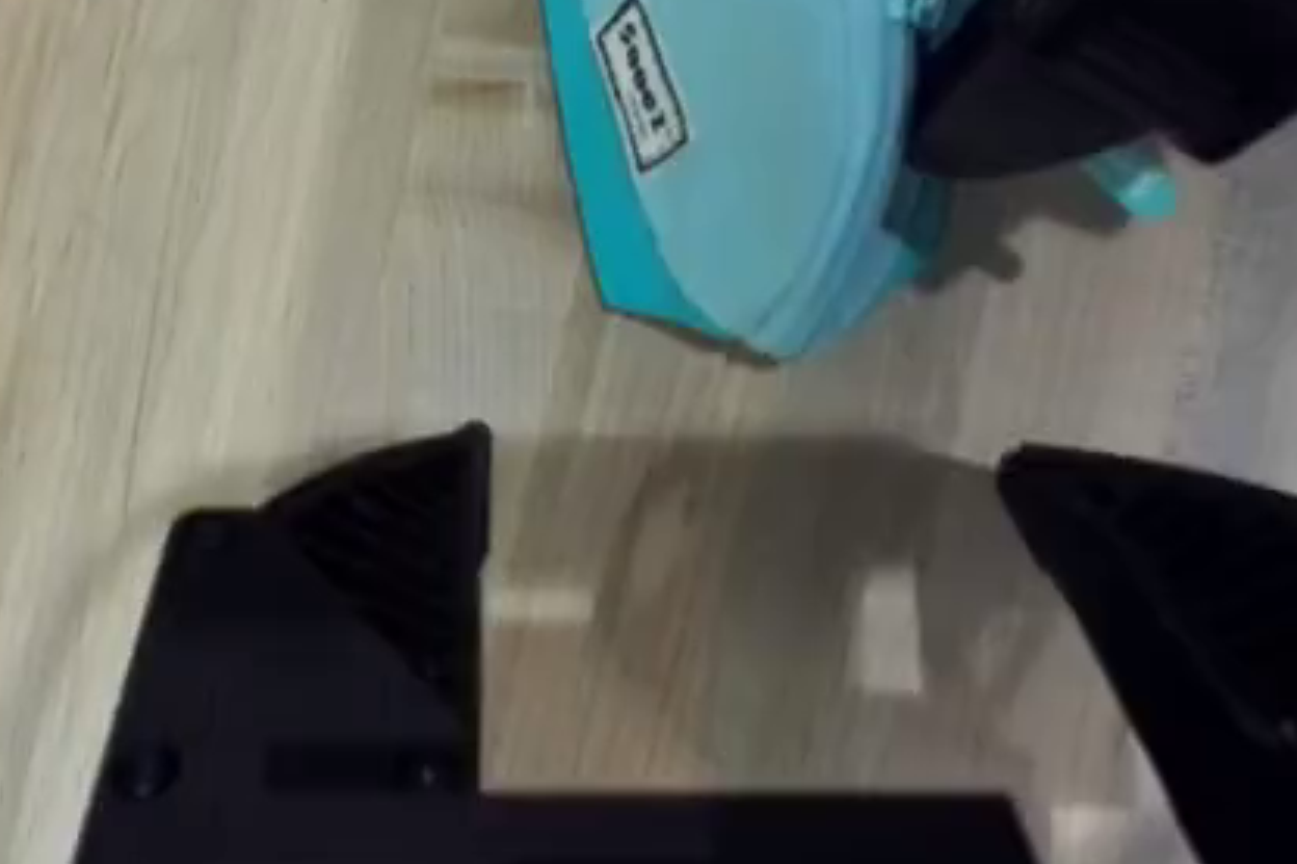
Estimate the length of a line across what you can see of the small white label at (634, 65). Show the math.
True size: about 3.3 cm
Edge pixels: (617, 11), (665, 160)
Size in pixels = sqrt((665 - 617)^2 + (160 - 11)^2) = 157 px
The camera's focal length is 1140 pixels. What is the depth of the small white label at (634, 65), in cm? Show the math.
Distance = focal length * true size / size in pixels = 1140 * 3.3 / 157 = 24.0 cm
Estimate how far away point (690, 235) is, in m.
0.227
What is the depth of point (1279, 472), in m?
0.253
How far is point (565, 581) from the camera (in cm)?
26.0
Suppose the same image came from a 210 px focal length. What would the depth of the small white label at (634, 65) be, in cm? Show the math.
Distance = focal length * true size / size in pixels = 210 * 3.3 / 157 = 4.4 cm
